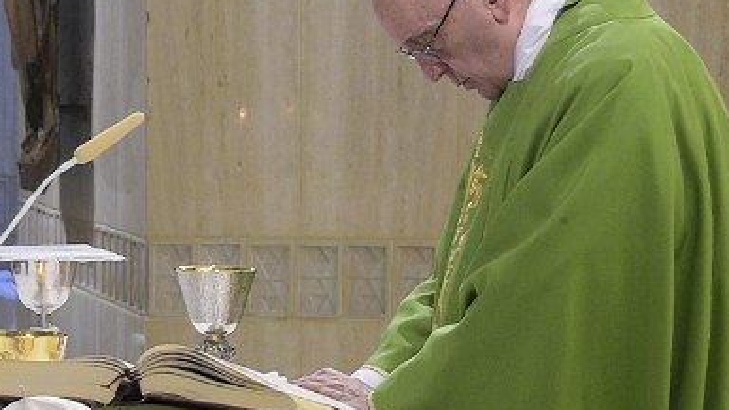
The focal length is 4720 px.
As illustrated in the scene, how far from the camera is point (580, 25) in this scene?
886 cm

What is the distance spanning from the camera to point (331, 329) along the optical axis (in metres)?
13.0

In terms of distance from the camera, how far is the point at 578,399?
26.9ft

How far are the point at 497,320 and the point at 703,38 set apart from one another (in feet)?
16.7

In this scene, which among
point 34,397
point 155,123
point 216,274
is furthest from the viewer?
point 155,123

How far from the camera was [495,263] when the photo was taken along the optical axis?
8244 mm

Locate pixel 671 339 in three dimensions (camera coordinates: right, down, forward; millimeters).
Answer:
(536, 234, 8251)

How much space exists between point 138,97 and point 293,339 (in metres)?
0.81

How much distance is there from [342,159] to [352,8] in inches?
16.4

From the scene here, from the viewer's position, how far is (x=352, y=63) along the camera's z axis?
13.0 meters

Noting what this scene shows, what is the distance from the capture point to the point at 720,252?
8447 mm

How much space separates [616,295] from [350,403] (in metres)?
0.60

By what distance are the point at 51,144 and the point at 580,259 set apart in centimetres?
722

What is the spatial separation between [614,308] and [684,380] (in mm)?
194

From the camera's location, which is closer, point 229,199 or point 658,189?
point 658,189

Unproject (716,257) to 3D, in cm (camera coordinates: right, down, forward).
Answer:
(63, 9, 845)

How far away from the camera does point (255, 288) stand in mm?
12910

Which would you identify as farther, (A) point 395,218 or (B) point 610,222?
(A) point 395,218

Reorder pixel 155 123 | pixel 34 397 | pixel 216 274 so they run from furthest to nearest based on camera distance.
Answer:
1. pixel 155 123
2. pixel 216 274
3. pixel 34 397

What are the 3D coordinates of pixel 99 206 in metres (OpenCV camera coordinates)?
(-0.80, 0.01, 14.13)

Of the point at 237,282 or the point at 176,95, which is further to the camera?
the point at 176,95

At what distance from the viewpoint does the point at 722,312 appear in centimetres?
840

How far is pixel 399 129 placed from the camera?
1305cm
